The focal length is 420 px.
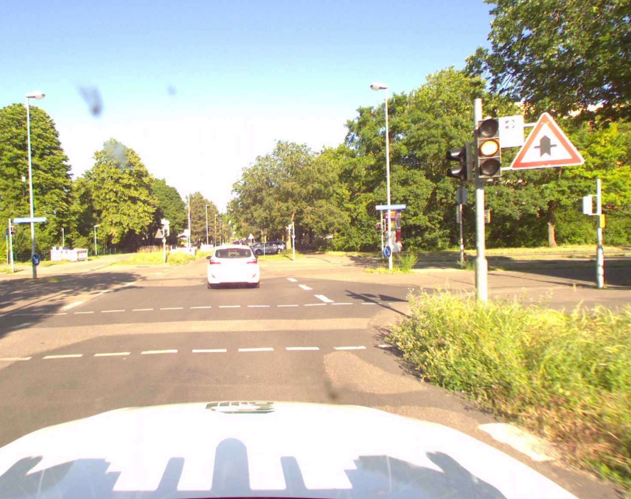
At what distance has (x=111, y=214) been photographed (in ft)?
191

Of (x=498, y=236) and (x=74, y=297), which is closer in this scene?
(x=74, y=297)

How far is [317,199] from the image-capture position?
50.2m

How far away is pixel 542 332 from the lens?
15.9ft

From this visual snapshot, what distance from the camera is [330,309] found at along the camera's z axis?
32.8 feet

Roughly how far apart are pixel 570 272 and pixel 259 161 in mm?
28403

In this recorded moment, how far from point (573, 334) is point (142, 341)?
224 inches

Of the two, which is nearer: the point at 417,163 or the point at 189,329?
the point at 189,329

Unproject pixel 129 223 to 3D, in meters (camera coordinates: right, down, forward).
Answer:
(-28.20, -3.86, 58.98)

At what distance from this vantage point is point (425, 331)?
5.58 m

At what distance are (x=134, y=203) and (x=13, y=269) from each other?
41.4 meters

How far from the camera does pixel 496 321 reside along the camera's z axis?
5.85 metres

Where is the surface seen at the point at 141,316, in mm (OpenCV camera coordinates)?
(-3766, 1441, 8490)

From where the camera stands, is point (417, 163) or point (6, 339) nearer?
point (6, 339)

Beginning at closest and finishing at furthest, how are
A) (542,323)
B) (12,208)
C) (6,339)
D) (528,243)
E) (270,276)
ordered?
(542,323) → (6,339) → (270,276) → (12,208) → (528,243)

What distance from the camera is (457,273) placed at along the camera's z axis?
20200 mm

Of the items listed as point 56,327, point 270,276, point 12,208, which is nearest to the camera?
point 56,327

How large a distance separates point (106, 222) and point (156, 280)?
46125 millimetres

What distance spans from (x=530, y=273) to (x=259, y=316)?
51.2 ft

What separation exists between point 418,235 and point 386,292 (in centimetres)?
3151

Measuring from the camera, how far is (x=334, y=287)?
47.6 feet

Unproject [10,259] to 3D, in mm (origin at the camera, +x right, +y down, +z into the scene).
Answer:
(-23908, 831, 28800)

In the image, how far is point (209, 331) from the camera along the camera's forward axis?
23.1ft
